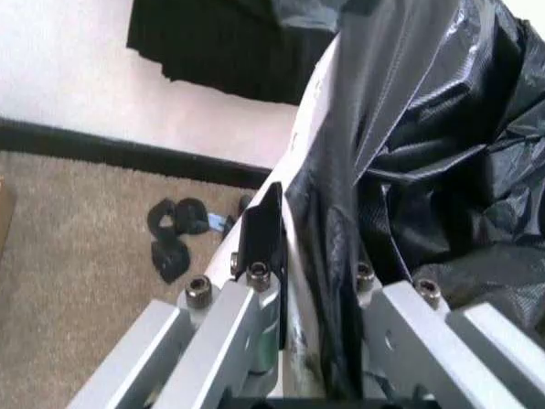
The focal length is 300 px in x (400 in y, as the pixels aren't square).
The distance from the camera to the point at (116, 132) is 482 mm.
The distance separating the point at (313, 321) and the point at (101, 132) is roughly 492 mm.
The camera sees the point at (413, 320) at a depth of 69 mm.
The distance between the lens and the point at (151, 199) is 534 mm.
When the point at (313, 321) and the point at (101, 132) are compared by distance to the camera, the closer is the point at (313, 321).
